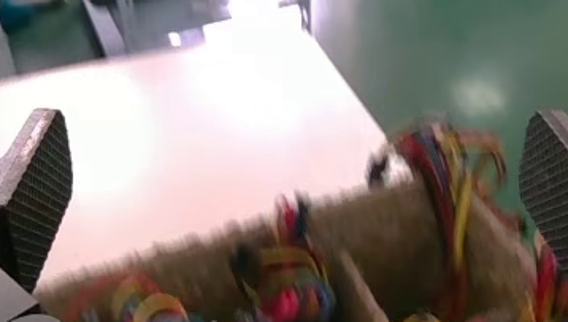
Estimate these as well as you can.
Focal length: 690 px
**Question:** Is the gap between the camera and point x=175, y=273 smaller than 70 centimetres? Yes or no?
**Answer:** Yes.

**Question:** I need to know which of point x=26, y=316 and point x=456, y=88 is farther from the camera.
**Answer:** Point x=456, y=88.

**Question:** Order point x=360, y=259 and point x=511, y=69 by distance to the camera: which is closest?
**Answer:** Point x=360, y=259.

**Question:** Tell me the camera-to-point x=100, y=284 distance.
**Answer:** 39.8 centimetres.

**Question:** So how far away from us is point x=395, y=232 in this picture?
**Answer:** 47.0 centimetres.

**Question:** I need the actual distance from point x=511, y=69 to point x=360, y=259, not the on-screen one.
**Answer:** 187.9 centimetres.

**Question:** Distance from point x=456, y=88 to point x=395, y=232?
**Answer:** 172.6 centimetres.

